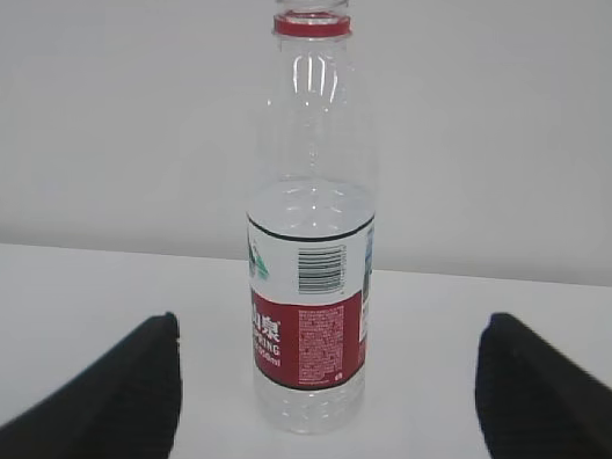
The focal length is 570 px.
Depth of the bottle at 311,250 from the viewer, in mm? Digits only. 255
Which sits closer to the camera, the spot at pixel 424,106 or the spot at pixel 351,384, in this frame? spot at pixel 351,384
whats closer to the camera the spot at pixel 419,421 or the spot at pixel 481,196 spot at pixel 419,421
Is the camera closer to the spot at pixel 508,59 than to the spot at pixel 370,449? no
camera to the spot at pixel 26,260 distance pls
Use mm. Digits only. 471
